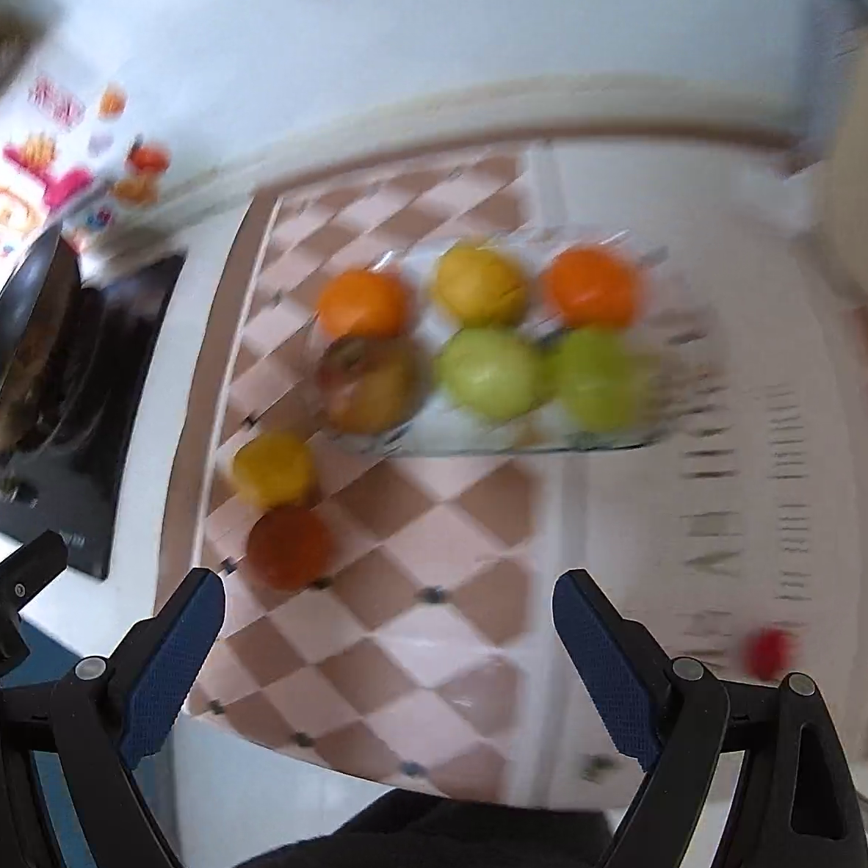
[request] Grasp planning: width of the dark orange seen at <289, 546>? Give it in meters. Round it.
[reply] 0.06 m.
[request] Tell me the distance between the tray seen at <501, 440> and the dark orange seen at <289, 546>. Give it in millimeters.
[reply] 142 mm.
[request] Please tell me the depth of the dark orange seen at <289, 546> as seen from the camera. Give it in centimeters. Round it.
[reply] 27 cm.
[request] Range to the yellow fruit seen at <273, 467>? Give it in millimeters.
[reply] 286 mm.
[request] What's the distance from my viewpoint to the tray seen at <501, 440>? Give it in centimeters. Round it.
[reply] 26 cm.
